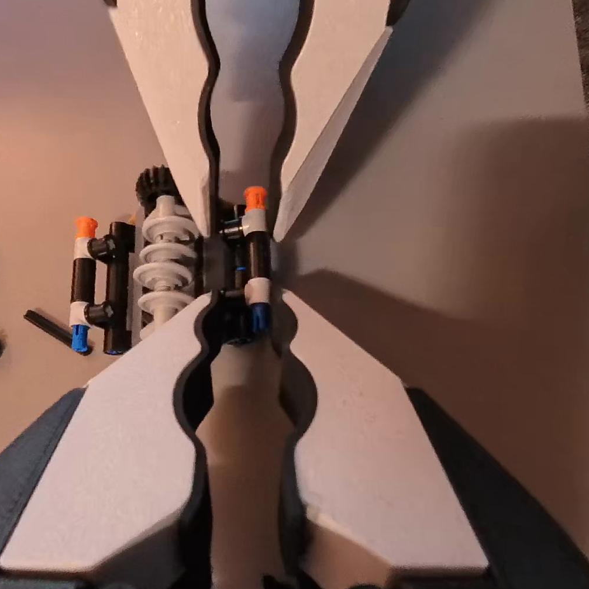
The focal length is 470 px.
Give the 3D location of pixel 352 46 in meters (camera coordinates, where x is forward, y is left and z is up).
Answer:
(0.126, -0.012, 0.059)

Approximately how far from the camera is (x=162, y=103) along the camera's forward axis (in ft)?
0.420

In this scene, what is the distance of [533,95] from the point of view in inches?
7.35

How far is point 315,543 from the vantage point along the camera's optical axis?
0.216ft

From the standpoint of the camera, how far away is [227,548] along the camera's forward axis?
5.47 inches

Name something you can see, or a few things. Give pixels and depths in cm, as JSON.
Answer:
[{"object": "short black pin", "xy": [56, 330], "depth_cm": 16.6}]

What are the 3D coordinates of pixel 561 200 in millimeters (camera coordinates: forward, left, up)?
(171, -86, 29)

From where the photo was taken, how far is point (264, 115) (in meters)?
0.196

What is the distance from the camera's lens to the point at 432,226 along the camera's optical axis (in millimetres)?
172

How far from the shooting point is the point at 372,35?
125mm

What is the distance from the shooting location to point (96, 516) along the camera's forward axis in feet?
0.207
